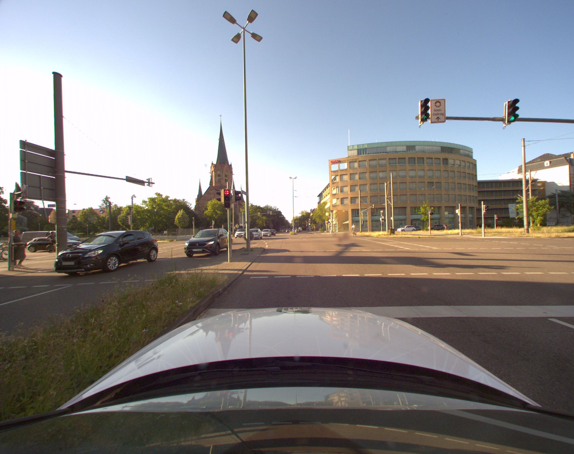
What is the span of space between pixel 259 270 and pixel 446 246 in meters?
13.1

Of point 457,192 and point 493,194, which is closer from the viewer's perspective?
point 457,192

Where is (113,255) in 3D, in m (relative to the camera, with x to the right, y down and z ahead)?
(-7.26, 1.19, 8.78)

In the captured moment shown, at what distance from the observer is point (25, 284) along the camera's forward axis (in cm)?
696

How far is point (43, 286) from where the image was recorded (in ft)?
21.4

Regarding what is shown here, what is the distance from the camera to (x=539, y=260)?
8621 mm

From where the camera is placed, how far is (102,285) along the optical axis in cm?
621

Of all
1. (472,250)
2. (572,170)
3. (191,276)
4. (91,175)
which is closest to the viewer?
(191,276)

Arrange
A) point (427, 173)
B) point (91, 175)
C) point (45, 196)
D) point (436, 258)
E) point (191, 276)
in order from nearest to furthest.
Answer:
point (191, 276)
point (436, 258)
point (45, 196)
point (91, 175)
point (427, 173)

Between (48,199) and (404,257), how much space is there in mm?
20573

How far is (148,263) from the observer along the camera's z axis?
10517mm

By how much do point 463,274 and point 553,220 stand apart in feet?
364

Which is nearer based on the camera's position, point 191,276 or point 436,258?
point 191,276

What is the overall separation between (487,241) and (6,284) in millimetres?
26635

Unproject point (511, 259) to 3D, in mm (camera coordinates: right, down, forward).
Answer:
(9060, 1375, 8826)

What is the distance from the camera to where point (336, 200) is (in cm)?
7733

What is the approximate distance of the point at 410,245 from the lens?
49.1ft

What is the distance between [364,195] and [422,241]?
47.7m

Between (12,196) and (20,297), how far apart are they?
7904mm

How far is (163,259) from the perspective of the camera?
11.9 meters

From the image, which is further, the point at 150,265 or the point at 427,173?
the point at 427,173

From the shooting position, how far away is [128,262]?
958cm

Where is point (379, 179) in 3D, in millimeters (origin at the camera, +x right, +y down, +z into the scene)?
(25618, -13192, 62006)
